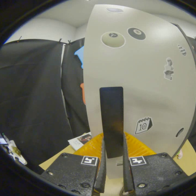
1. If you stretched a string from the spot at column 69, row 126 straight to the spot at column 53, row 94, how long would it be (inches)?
20.2 inches.
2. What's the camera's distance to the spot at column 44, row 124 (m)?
0.864 meters.
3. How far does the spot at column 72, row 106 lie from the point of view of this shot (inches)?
39.6 inches.
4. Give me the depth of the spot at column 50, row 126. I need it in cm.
91.1 centimeters.
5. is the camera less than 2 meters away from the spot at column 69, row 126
Yes.
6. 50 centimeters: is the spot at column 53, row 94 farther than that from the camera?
Yes.
